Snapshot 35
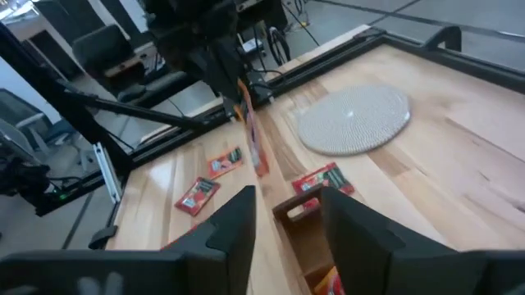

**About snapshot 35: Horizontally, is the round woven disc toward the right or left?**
right

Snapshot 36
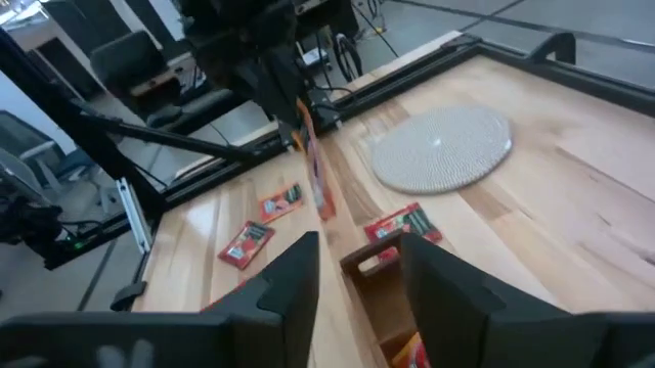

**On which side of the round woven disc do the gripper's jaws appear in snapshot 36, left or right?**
left

